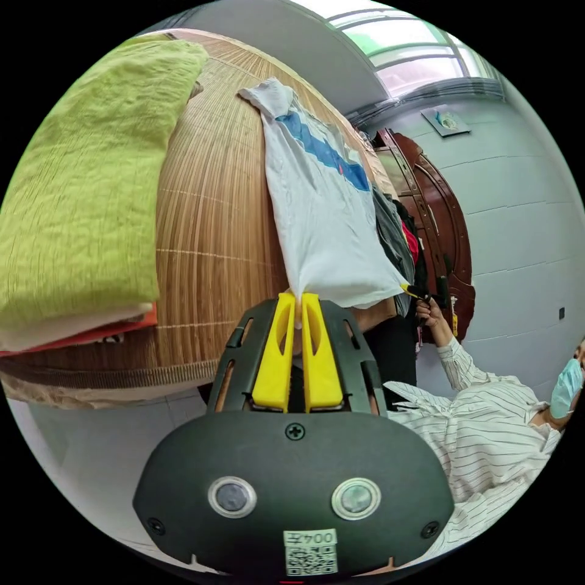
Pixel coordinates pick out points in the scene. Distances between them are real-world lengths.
Straight-line distance, the spot at pixel (x=263, y=255) to the spot at pixel (x=194, y=244): 3.7 inches.
A string stretched from the spot at pixel (x=271, y=159) to the spot at pixel (x=219, y=258) would measure 8.6 inches.
From the camera's viewpoint, the closer of the spot at pixel (x=263, y=255) and the spot at pixel (x=219, y=258) is the spot at pixel (x=219, y=258).
The vector from the spot at pixel (x=281, y=280) to the spot at pixel (x=158, y=333) has a length of 6.8 inches.
The spot at pixel (x=158, y=333) sits 4.9 inches from the camera.
The spot at pixel (x=387, y=156) and the spot at pixel (x=271, y=159) differ in depth, and the closer of them is the spot at pixel (x=271, y=159).
